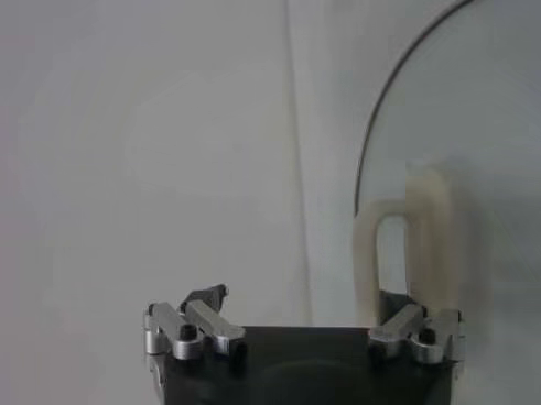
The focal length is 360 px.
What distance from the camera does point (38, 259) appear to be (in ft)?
1.570

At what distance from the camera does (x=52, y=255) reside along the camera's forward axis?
1.576ft

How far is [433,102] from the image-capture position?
0.227 m

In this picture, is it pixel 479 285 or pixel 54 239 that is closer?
pixel 479 285

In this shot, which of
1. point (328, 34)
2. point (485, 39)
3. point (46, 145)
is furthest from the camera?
point (46, 145)

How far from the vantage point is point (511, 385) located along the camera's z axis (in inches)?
7.37

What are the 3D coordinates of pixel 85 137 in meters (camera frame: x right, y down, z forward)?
(-0.241, -0.085, 0.480)

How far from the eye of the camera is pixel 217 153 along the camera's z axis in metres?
0.502

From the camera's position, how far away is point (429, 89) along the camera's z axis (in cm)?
22.9

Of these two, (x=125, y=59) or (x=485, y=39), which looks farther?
(x=125, y=59)

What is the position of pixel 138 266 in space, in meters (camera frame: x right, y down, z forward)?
(-0.178, 0.087, 0.494)

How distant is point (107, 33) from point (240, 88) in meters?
0.184

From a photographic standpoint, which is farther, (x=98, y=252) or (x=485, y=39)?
(x=98, y=252)

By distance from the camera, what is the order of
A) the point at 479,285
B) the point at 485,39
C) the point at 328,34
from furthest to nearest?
the point at 328,34 > the point at 479,285 > the point at 485,39

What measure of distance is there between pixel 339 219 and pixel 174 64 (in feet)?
0.999

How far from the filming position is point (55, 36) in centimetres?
47.0

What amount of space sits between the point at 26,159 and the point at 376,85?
43.9 cm

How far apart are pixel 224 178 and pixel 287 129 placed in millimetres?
111

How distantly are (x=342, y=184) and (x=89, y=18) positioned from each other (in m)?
0.391

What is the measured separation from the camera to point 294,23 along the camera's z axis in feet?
1.525

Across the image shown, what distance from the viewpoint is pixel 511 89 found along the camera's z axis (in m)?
0.170

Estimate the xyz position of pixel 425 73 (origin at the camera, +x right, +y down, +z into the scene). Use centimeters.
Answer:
(10.1, -8.4, 23.2)

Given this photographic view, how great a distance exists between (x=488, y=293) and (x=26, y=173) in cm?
52.3
